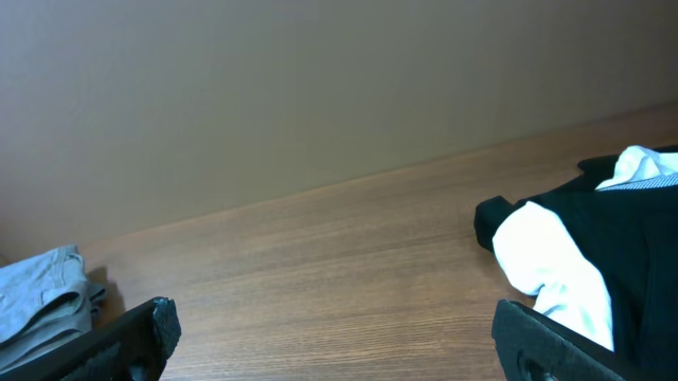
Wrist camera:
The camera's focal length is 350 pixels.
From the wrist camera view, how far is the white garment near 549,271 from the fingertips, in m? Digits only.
0.261
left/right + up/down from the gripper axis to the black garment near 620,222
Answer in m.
right: 0.266, down: 0.091
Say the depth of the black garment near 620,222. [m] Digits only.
0.320
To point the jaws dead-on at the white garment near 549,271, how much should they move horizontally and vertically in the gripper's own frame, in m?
right: 0.176, down: 0.109
